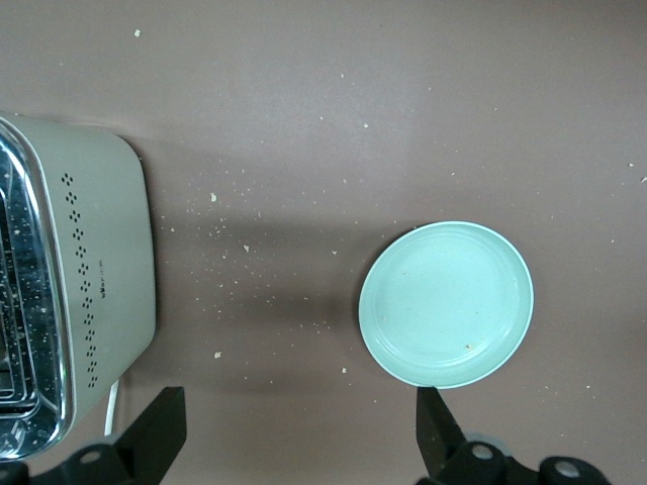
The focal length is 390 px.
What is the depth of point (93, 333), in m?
0.302
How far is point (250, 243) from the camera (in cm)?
43.8
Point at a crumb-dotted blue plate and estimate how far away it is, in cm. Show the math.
Location: (446, 298)
Edge pixels: (359, 304), (532, 304)
Apparent size = 532 - 359 = 173 px
Physical size ~ 20.2 cm
Distance = focal length * physical size / apparent size = 390 * 20.2 / 173 = 45.5 cm
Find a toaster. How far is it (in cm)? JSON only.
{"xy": [77, 275], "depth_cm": 28.0}
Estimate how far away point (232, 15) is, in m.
0.391
